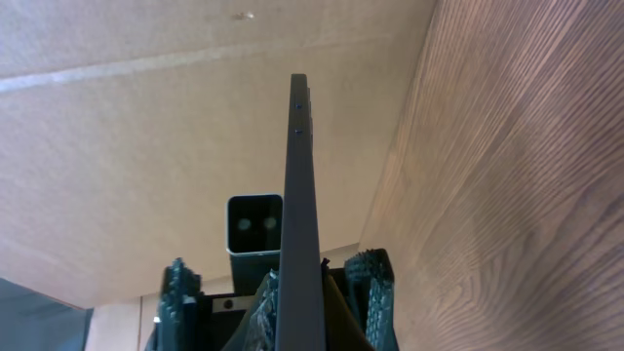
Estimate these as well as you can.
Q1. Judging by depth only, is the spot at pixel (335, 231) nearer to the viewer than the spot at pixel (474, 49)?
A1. No.

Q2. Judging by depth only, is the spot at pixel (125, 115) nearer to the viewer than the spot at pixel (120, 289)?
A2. Yes.

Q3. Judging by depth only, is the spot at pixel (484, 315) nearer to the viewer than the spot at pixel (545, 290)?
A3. No.

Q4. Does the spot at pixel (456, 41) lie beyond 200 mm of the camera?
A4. Yes.

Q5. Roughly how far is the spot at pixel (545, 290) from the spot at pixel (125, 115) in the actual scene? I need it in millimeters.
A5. About 506 mm.

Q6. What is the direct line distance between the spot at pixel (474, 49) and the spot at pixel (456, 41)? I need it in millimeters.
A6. About 28 mm.

